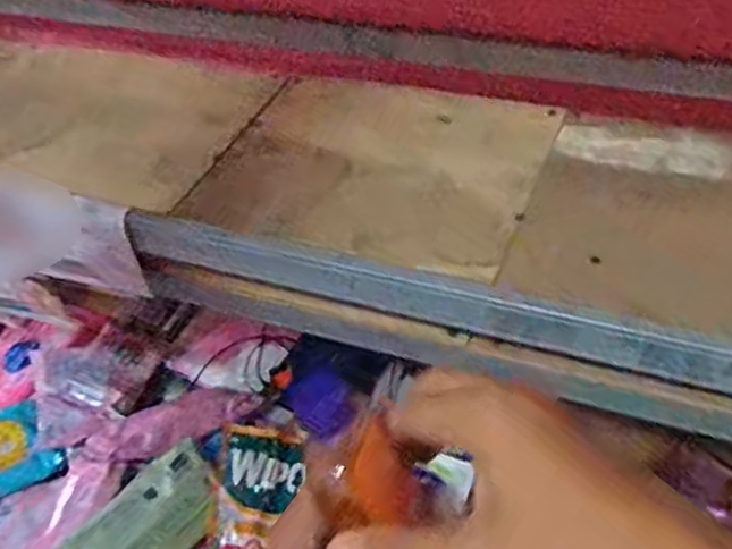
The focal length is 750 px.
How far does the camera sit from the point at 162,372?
1.05 metres

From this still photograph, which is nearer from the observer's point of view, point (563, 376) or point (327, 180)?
point (563, 376)

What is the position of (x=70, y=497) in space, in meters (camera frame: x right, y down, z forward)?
(-0.328, 0.249, 0.862)

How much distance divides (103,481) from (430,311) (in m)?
0.55

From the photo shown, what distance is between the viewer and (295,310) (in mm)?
593

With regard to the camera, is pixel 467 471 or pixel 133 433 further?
pixel 133 433

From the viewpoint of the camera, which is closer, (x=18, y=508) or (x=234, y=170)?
(x=234, y=170)

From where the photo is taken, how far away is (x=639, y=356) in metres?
0.45

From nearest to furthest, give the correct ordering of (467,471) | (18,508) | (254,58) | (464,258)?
(467,471) → (464,258) → (254,58) → (18,508)

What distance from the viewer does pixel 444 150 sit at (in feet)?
2.30

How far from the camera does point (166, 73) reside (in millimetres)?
875

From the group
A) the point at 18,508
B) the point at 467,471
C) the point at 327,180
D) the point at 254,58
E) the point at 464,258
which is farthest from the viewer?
the point at 18,508

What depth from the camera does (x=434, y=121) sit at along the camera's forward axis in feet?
2.39

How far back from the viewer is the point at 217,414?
0.92m

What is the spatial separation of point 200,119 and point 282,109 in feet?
0.53

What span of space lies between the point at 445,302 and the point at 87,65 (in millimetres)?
590

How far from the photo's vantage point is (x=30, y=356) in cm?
109.4

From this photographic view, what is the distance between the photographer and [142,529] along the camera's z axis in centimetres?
84.0

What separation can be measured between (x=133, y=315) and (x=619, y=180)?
708mm

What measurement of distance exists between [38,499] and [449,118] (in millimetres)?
689

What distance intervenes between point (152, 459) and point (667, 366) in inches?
24.56

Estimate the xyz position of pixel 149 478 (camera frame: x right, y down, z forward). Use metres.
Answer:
(-0.240, 0.227, 0.855)

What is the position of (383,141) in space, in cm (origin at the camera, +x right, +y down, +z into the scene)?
(1.7, -13.0, 72.4)
